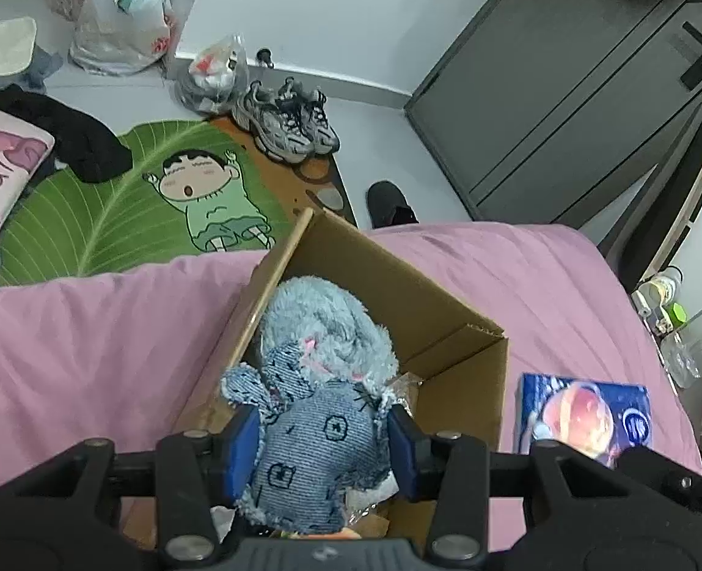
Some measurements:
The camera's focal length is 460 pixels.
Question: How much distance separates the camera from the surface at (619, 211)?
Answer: About 1.052 m from the camera.

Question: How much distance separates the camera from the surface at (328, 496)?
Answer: About 0.128 m from the camera.

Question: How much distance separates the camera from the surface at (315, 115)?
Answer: About 1.111 m from the camera.

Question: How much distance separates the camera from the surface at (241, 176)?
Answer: About 0.992 m from the camera.

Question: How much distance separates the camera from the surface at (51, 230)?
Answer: About 0.675 m from the camera.

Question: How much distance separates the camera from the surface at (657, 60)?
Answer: About 0.893 m from the camera.

